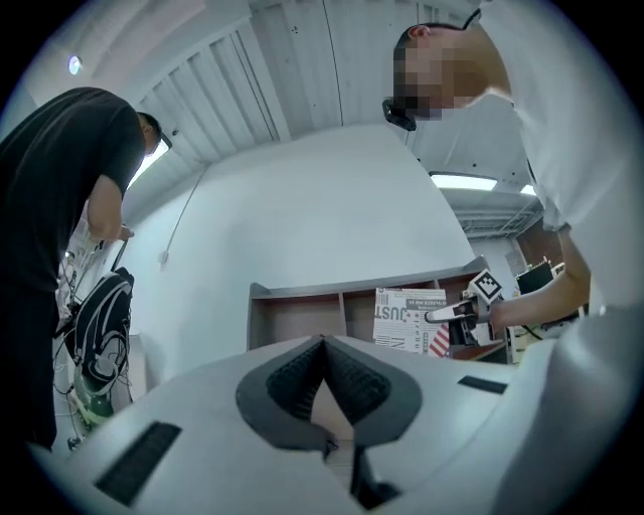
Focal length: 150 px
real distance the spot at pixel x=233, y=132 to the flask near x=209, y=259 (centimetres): not in view
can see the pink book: NO
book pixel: x=404, y=317
